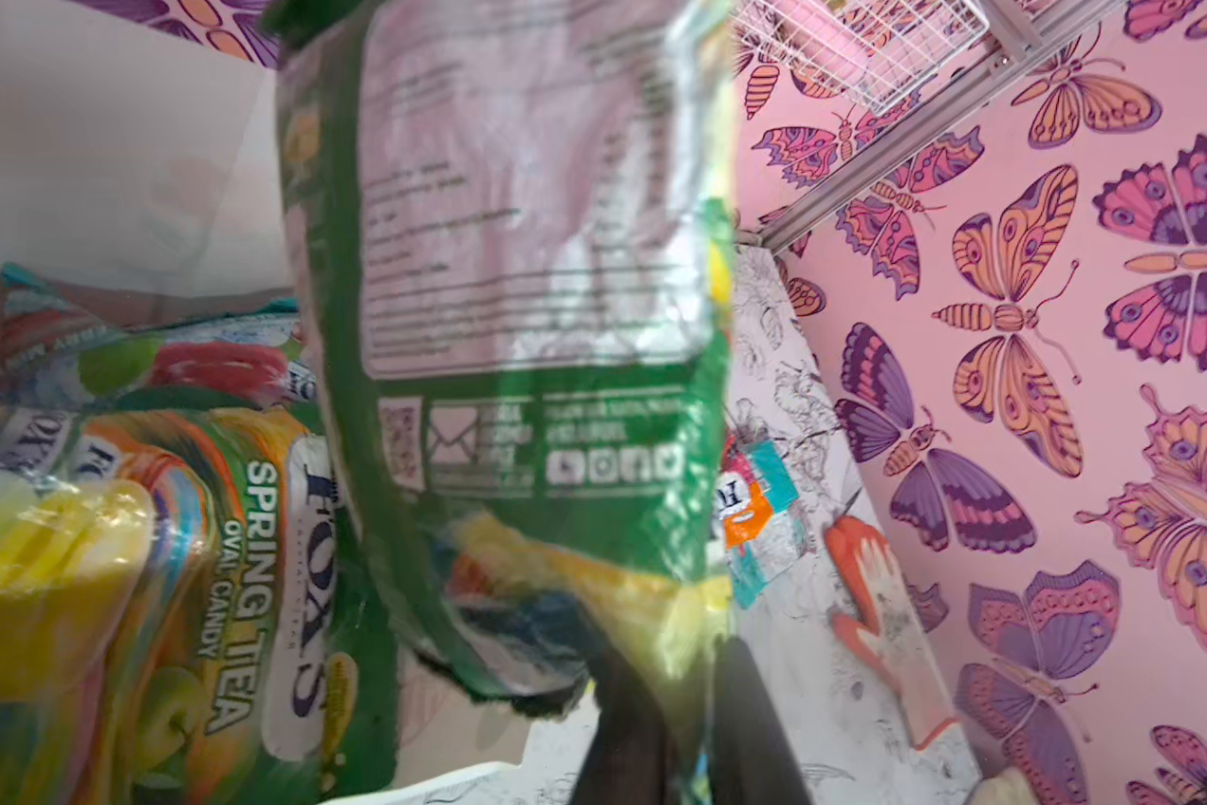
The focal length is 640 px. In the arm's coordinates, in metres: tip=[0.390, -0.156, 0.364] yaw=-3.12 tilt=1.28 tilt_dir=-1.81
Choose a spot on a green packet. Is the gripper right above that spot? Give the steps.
Green packet: pixel (507, 125)
Going straight down, the gripper lands at: (293, 802)
Offset right in the picture ≈ -0.055 m (as if seen from straight overhead; perspective puts the point's pixel right of the landing spot)
Offset up in the picture ≈ 0.041 m
Picture right, in the arm's axes = (cos(yaw), sin(yaw)) = (cos(-3.12), sin(-3.12)) = (-1.000, -0.022)
Picture up, in the arm's axes = (-sin(yaw), cos(yaw)) = (0.022, -1.000)
Move = offset right × picture right + offset up × picture up = -0.055 × (-1.000, -0.022) + 0.041 × (0.022, -1.000) = (0.056, -0.040) m
Target = tip + move = (0.390, -0.156) + (0.056, -0.040) = (0.446, -0.196) m
Length of the move = √(0.056² + (-0.040)²) = 0.069 m
Lined up (within 0.02 m)? 0.069 ≥ 0.02, so no
